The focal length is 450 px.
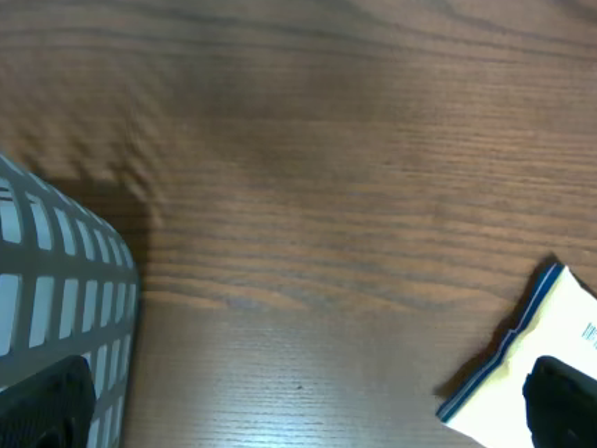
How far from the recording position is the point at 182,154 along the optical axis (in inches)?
13.54

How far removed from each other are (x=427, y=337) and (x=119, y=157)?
10.44 inches

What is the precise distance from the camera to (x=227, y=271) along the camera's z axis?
0.330 m

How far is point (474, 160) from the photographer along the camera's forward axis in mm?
340

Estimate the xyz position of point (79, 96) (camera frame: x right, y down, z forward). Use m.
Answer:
(-0.171, -0.100, 0.352)

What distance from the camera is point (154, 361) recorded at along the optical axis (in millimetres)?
322

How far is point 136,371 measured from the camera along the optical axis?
321 mm

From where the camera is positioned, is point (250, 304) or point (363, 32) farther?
point (363, 32)

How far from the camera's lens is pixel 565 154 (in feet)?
1.115

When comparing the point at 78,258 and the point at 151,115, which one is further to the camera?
the point at 151,115

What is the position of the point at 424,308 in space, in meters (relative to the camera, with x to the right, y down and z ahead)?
(0.091, 0.061, 0.324)

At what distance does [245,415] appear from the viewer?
1.035ft

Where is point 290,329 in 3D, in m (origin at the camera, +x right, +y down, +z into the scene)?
(-0.006, 0.076, 0.324)

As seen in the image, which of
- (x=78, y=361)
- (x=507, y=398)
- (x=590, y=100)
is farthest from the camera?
(x=590, y=100)

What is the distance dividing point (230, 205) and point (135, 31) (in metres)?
0.163

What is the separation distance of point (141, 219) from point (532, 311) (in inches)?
11.58

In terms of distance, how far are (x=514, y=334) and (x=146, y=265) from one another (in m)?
0.272

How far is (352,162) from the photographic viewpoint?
341 millimetres

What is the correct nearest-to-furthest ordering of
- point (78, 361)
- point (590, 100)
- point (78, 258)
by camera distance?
point (78, 361), point (78, 258), point (590, 100)

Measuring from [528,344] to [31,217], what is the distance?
0.315 metres

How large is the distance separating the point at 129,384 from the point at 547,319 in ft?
0.995

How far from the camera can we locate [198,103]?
0.350 m

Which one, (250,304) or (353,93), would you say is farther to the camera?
(353,93)
